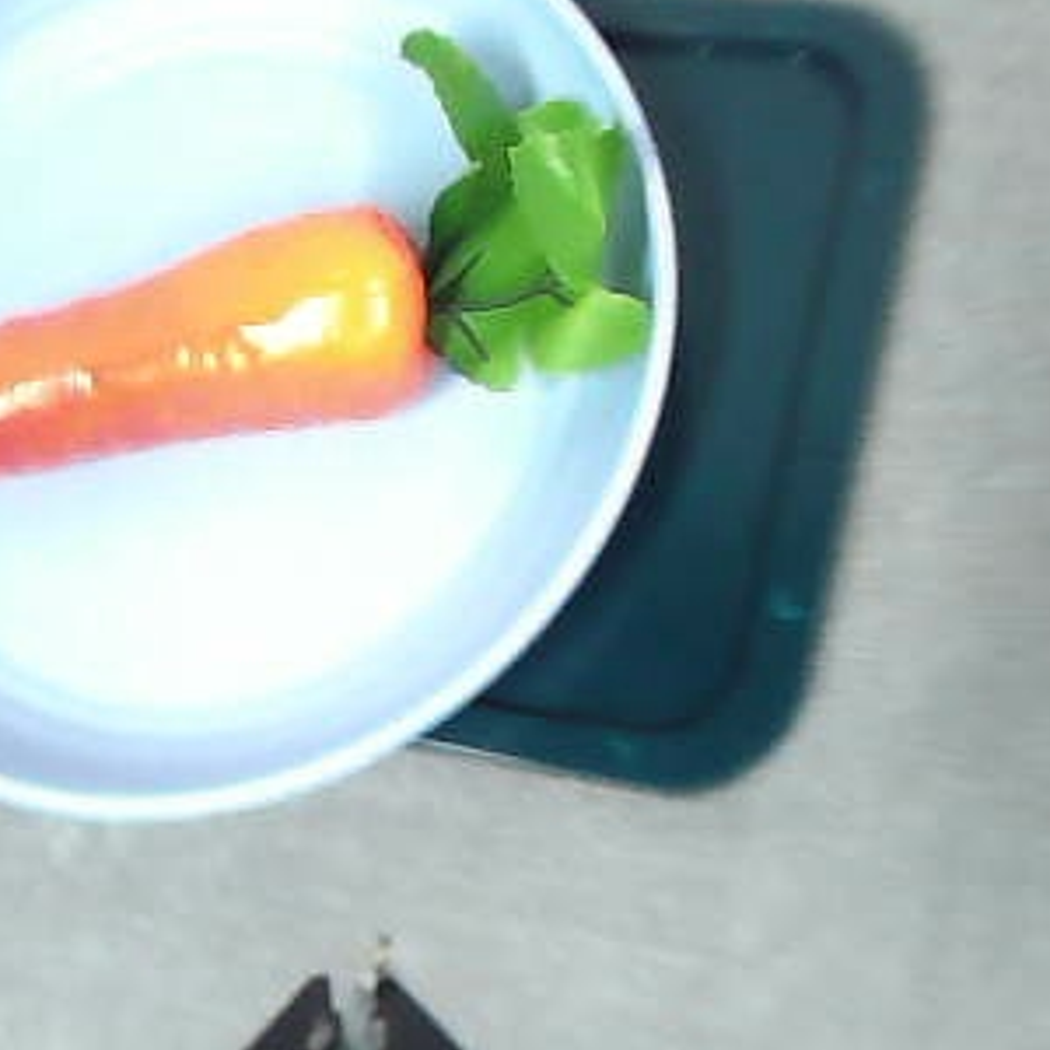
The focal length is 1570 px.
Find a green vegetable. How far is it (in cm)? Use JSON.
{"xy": [519, 225], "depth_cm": 28.5}
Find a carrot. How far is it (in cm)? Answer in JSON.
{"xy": [288, 323], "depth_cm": 29.0}
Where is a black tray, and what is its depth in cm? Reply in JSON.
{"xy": [659, 680], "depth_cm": 30.4}
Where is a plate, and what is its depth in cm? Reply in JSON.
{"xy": [201, 628], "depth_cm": 32.5}
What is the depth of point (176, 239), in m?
0.34
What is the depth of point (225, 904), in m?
0.32
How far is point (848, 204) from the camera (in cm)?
30.6
